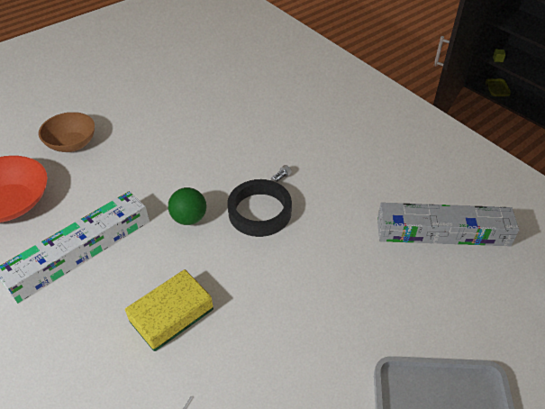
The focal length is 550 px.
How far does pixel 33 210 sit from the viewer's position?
87.4 cm

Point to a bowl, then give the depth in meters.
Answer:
(67,131), 0.988 meters

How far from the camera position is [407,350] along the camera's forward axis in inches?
27.78

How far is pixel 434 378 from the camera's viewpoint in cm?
67.7

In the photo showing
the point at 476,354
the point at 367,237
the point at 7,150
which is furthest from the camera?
the point at 7,150

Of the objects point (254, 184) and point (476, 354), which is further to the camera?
point (254, 184)

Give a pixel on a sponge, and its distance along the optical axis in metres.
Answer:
[169, 309], 0.716 metres

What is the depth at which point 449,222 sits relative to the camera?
0.797 metres

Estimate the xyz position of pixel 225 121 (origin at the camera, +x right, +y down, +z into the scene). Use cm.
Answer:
(-8.4, -15.1, 101.5)

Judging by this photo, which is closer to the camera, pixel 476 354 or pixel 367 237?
pixel 476 354

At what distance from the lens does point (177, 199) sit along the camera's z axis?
814 mm

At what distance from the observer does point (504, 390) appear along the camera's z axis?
2.152 ft

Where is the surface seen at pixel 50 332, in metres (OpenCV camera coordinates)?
(-0.284, 0.165, 0.733)

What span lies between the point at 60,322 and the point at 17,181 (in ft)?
0.927

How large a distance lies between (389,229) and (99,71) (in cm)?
67.0

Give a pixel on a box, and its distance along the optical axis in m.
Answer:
(71, 246), 0.780 m

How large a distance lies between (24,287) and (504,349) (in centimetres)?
63.5

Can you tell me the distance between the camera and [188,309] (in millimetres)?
715

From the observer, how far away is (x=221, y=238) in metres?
0.834

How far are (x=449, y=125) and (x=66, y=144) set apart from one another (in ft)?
2.227
